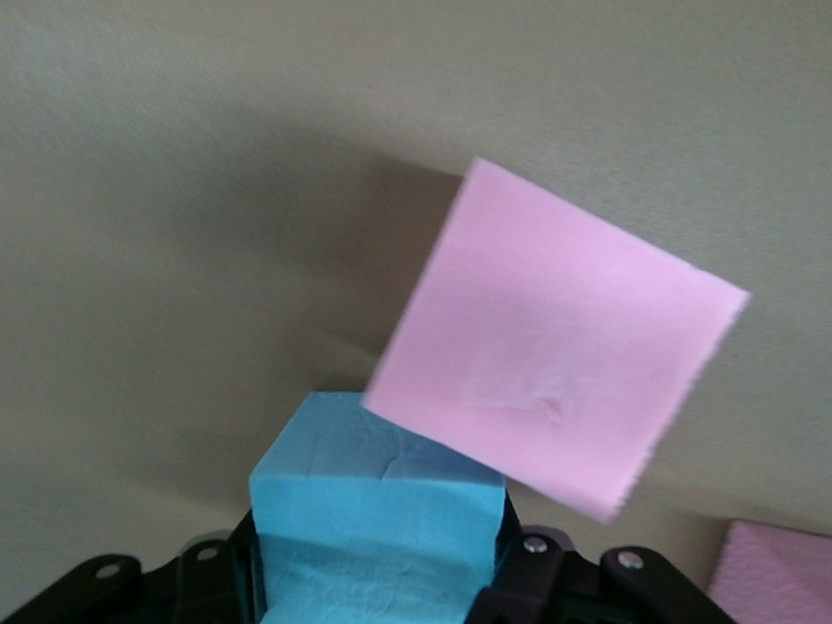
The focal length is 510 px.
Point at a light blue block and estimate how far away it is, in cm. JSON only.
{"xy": [377, 520], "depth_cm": 11.4}
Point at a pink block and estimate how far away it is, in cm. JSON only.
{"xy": [553, 341], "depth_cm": 10.6}
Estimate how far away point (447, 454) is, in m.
0.12
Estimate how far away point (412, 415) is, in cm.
11.1
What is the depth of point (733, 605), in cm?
16.4
